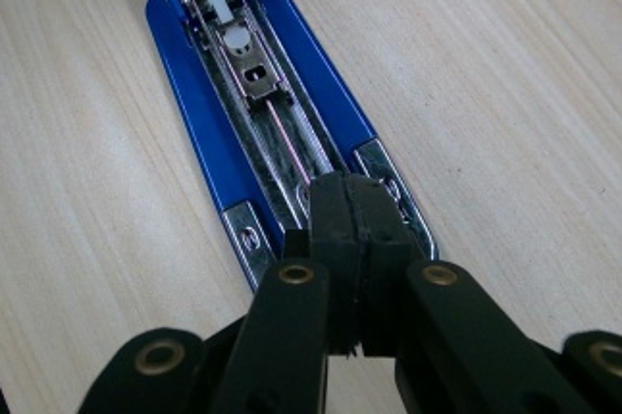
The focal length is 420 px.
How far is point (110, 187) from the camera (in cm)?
14.5
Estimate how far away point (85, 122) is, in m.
0.151
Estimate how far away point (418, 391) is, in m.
0.064
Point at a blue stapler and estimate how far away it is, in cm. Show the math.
Location: (282, 129)
Endpoints: (194, 147), (342, 83)
Size in pixels = sqrt((342 - 194)^2 + (147 - 83)^2) = 161 px
Physical size: about 5.3 cm
Depth = focal length * physical size / size in pixels = 420 * 5.3 / 161 = 13.8 cm
